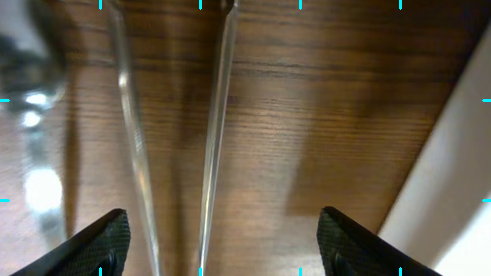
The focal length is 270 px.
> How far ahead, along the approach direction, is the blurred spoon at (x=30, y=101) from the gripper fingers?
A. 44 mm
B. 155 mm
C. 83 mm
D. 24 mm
D
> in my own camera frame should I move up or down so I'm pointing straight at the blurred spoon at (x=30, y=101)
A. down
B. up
B
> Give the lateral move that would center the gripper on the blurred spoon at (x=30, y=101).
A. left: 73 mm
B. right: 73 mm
A
